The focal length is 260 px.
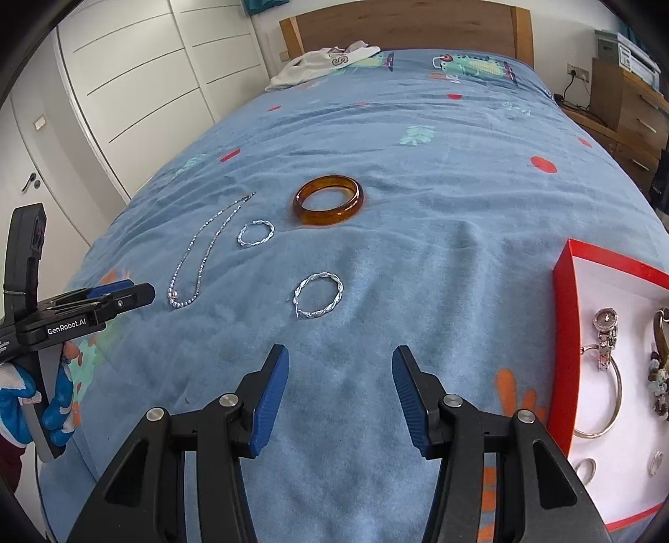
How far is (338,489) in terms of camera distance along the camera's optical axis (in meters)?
0.11

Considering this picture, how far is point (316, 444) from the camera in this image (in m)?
0.13

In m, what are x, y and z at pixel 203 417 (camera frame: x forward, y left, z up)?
(0.064, 0.042, -0.041)

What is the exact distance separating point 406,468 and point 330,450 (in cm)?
4.5

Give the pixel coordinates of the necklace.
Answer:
[200,259]

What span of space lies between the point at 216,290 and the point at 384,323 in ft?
0.52

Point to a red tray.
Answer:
(564,317)

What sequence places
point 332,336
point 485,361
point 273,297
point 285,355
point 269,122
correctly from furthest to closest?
point 269,122 → point 273,297 → point 332,336 → point 485,361 → point 285,355

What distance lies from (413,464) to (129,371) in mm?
282

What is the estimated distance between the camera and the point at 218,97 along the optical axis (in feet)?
3.74

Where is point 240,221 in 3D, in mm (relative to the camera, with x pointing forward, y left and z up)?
(279, 116, 75)

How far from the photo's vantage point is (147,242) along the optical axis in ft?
1.05

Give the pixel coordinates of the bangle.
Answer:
(328, 199)

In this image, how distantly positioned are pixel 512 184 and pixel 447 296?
0.19 metres

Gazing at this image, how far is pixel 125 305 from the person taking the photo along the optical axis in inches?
6.08

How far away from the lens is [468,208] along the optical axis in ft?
0.71

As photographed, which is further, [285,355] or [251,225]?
[251,225]

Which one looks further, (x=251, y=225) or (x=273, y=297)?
(x=251, y=225)

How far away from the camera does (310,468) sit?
123 millimetres

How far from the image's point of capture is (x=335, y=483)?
0.12 m
